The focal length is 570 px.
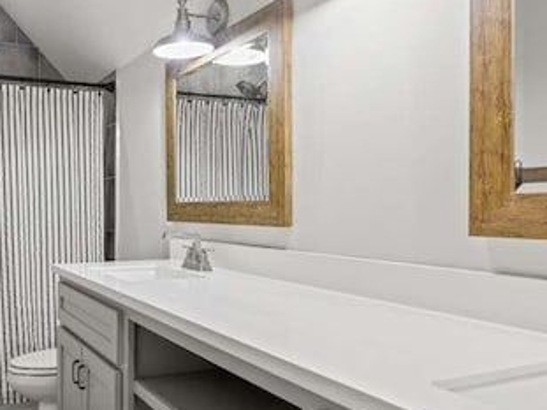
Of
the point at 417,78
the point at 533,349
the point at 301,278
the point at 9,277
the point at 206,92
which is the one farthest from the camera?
the point at 9,277

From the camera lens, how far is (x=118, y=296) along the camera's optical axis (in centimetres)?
158

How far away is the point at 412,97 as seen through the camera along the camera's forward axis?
1541mm

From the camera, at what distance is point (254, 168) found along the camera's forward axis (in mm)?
2074

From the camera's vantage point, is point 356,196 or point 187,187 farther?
point 187,187

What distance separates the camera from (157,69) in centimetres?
276

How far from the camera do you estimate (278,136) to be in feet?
6.40

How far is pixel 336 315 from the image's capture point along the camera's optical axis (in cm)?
137

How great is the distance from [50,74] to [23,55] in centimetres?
21

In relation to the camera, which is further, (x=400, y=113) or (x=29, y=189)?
(x=29, y=189)

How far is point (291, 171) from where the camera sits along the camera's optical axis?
6.34ft

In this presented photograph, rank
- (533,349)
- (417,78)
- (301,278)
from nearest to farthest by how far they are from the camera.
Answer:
(533,349) < (417,78) < (301,278)

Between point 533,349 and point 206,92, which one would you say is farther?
point 206,92

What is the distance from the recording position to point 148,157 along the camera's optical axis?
113 inches

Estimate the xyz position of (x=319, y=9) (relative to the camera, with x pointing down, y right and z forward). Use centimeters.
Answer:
(-59, 13, 182)

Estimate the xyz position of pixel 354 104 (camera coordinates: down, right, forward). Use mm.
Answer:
(-282, 216, 1710)

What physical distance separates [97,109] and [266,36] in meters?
1.48

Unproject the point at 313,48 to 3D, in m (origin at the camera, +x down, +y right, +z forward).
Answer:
(-0.48, 0.11, 1.84)

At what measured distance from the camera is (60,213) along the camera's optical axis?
299cm

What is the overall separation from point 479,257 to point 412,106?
0.41m

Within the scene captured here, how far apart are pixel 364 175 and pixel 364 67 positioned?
0.29 meters

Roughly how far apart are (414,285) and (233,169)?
0.91 metres

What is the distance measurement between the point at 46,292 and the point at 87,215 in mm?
480
